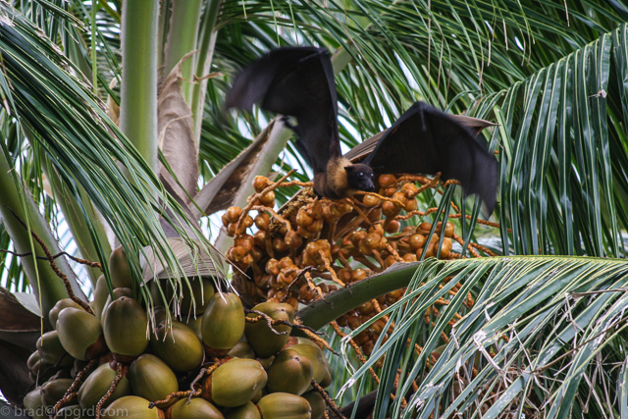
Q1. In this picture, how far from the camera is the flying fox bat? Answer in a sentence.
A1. It's roughly 2.69 m from the lens.

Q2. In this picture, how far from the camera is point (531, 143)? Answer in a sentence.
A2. It's roughly 2.64 m from the lens.

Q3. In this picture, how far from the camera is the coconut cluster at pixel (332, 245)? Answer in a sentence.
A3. It's roughly 2.68 m from the lens.

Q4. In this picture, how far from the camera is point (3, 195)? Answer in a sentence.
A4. It's roughly 2.41 m from the lens.

